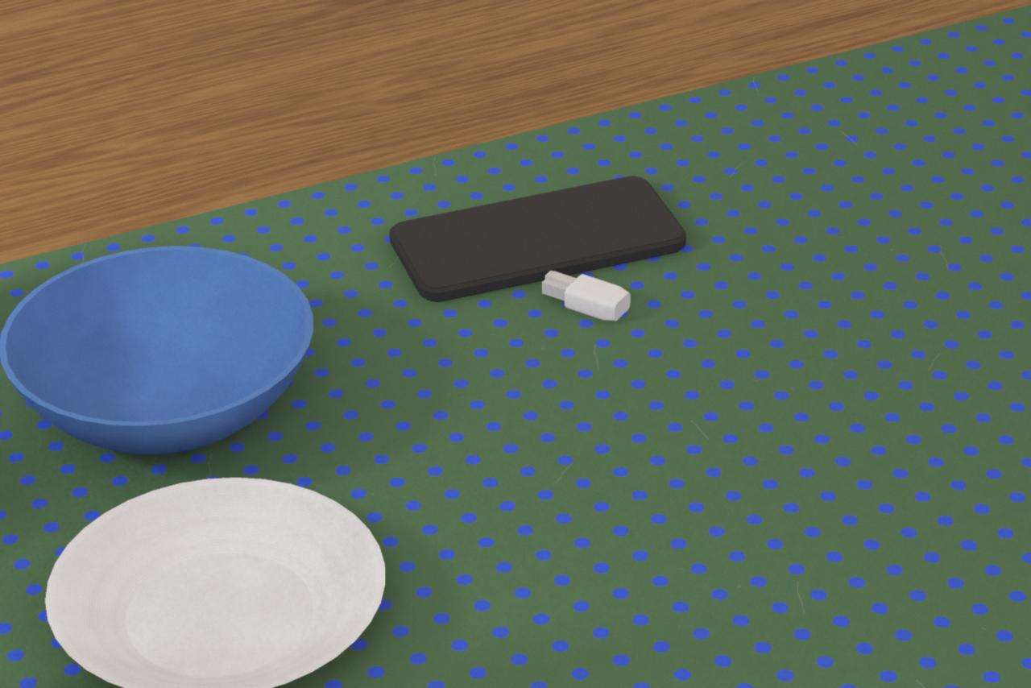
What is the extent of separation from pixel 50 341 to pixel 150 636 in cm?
20.0

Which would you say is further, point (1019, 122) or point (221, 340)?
point (1019, 122)

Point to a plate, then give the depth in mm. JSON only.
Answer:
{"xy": [215, 586], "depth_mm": 1110}

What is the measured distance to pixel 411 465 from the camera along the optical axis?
118.3 cm

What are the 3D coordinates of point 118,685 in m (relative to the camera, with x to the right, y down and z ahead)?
(-0.158, 0.136, 1.036)

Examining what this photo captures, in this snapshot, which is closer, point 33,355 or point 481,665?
point 481,665

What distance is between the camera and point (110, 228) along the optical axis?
2597 millimetres

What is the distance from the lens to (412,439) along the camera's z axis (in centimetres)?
119.8

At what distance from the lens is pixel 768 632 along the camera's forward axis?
3.560 feet

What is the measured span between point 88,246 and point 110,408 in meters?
0.149

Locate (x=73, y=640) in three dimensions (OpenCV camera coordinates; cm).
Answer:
(-18.0, 12.1, 106.1)

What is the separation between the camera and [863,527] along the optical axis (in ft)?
3.742

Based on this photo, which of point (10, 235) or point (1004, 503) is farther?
point (10, 235)

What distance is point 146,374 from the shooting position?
123.7cm

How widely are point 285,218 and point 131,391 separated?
16.7 centimetres

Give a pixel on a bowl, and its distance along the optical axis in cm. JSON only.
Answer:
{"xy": [157, 346], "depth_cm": 125.1}

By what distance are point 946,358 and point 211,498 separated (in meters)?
0.360

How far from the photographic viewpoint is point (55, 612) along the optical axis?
1073mm

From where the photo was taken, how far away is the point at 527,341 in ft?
4.137
